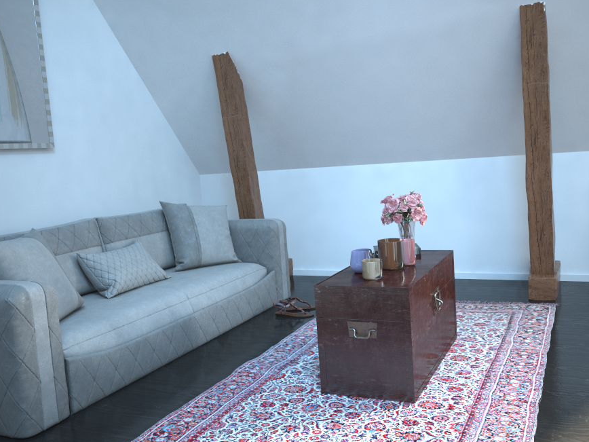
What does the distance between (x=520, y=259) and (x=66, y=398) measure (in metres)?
3.37

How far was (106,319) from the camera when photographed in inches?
117

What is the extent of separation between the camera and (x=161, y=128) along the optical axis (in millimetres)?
5230

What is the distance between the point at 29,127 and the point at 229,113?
1437mm

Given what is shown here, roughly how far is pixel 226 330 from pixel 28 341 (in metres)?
1.48

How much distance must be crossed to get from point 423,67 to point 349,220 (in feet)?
4.93

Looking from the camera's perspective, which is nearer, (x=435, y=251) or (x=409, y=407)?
(x=409, y=407)

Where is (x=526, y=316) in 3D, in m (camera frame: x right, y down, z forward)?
(1.38, 0.57, 3.55)

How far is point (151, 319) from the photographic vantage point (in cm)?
318

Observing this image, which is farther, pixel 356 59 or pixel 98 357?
pixel 356 59

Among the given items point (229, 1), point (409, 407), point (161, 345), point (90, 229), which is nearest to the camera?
point (409, 407)

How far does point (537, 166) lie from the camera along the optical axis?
3840mm

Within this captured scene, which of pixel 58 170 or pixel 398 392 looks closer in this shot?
pixel 398 392

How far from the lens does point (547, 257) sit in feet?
13.1

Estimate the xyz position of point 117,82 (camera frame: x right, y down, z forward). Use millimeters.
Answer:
(-1391, -1086, 4753)

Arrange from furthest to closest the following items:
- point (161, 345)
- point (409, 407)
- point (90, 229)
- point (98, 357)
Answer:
point (90, 229)
point (161, 345)
point (98, 357)
point (409, 407)

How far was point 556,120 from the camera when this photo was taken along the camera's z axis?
415 centimetres

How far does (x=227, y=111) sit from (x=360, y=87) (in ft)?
3.44

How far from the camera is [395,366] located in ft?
8.21

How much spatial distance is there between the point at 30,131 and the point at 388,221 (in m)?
2.46

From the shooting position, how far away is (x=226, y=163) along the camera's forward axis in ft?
18.0

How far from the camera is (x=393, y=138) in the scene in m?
4.70

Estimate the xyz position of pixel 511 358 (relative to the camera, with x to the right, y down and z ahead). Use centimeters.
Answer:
(106, 67, 290)
